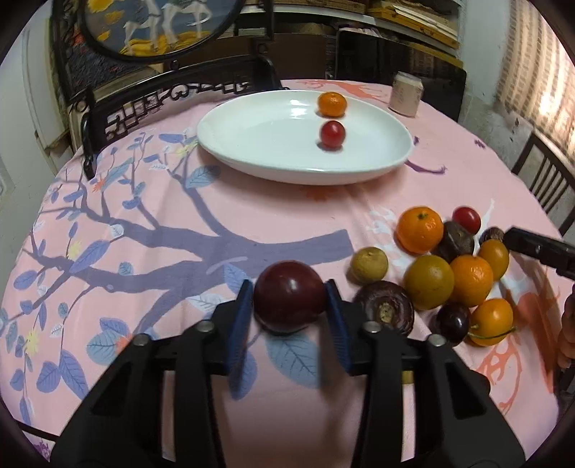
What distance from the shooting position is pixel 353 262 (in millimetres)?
136

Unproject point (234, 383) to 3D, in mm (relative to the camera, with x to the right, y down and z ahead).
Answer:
(-29, 84, 96)

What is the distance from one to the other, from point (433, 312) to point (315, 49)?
3.902 ft

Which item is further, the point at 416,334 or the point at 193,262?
the point at 193,262

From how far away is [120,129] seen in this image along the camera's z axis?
0.28 meters

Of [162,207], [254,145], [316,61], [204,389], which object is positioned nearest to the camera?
[204,389]

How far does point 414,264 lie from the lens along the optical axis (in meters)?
0.12

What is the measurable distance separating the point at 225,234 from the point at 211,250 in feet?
0.06

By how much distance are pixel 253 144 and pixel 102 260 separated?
20.2 centimetres

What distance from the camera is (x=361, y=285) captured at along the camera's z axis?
5.44 inches

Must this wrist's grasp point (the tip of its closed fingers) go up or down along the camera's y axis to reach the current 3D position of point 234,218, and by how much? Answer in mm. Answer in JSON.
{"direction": "up", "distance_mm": 42}

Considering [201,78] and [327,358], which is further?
[201,78]

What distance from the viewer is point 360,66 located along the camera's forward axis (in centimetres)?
195.8

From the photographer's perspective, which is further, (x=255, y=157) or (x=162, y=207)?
(x=255, y=157)

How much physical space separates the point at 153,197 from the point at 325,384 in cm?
21.3

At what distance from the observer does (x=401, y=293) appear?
0.12 meters

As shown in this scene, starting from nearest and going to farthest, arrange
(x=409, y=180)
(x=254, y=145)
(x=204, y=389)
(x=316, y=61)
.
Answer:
(x=204, y=389)
(x=409, y=180)
(x=254, y=145)
(x=316, y=61)

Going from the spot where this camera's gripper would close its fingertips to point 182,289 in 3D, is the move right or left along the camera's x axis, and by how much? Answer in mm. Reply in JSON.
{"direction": "left", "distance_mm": 69}

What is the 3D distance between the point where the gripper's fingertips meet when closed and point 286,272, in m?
0.03

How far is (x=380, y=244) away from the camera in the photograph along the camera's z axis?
0.16 metres

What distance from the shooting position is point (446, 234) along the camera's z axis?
0.14 metres

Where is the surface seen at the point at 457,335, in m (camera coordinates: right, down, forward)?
(0.105, 0.066, 0.094)

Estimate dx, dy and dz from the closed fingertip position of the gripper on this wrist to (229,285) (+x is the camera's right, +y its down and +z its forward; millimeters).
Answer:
(-37, 2, 5)

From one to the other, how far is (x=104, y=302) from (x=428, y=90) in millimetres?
2146

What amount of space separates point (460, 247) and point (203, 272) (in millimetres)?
194

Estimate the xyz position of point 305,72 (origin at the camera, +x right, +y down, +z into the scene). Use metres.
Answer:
(0.091, -0.793, 0.922)

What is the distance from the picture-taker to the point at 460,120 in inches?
42.64
